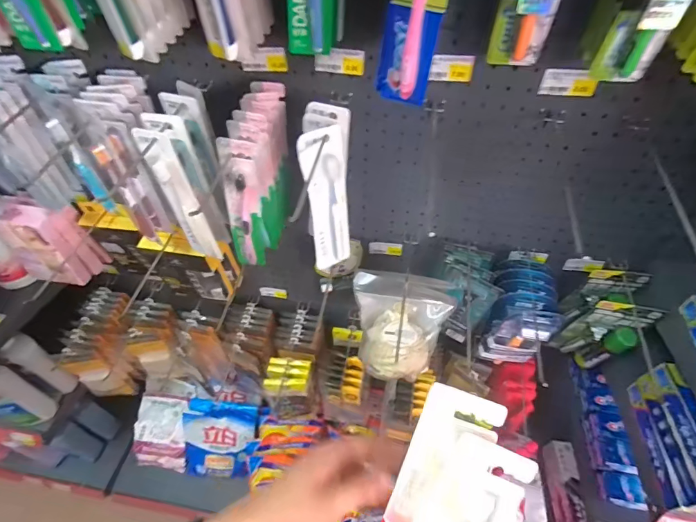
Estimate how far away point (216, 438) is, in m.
1.116
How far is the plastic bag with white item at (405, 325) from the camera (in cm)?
68.3
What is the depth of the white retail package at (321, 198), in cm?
54.2
